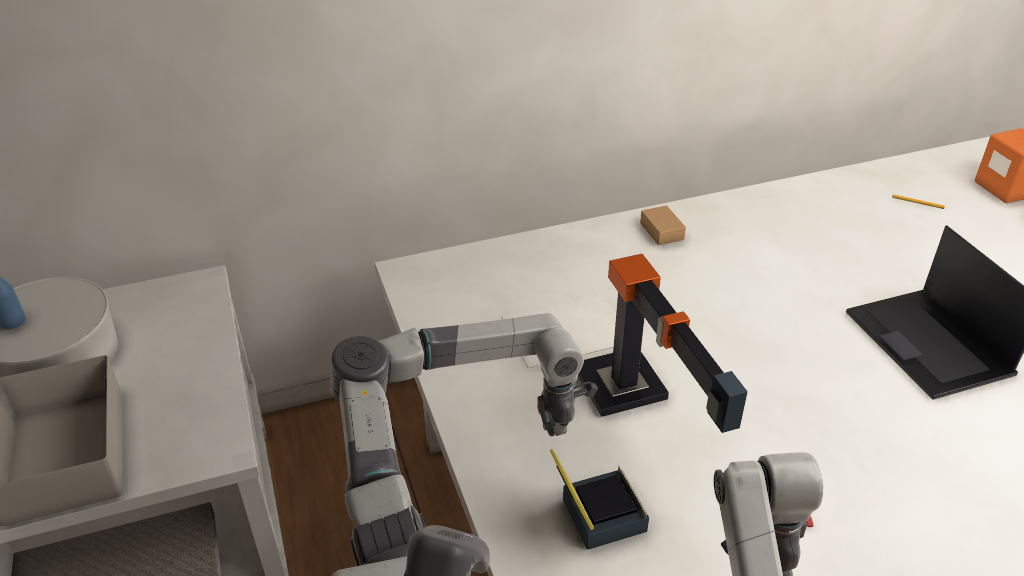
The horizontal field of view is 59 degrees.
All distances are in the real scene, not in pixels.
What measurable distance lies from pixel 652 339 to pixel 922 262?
0.901m

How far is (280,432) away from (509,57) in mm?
1517

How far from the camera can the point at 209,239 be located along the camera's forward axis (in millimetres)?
2786

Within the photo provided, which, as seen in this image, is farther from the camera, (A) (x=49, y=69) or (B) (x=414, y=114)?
(B) (x=414, y=114)

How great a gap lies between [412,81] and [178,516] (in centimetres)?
137.9

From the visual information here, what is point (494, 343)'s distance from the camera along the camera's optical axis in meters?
1.702

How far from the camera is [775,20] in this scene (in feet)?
9.833

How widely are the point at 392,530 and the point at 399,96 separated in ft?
5.417

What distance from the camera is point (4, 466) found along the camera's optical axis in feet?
6.952

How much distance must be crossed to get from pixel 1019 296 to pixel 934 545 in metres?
0.705

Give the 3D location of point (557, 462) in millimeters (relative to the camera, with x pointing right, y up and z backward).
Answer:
(93, -357, -1858)

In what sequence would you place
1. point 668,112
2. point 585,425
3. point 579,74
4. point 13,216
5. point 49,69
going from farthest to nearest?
point 668,112, point 579,74, point 13,216, point 49,69, point 585,425

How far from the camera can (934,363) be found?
7.586 feet

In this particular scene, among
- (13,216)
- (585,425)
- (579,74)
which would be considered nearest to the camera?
(585,425)

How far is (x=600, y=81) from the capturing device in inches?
114.71

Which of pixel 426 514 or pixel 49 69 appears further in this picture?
pixel 426 514

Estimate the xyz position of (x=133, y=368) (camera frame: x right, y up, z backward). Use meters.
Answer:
(-1.004, -0.214, -2.406)

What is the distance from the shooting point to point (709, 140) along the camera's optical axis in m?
3.207

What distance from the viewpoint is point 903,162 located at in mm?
3127

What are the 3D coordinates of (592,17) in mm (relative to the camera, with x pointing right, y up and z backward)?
(246, 826, -2769)

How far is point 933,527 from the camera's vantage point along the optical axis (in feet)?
6.364

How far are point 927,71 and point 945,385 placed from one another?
1.585 meters

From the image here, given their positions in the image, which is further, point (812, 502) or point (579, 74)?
point (579, 74)
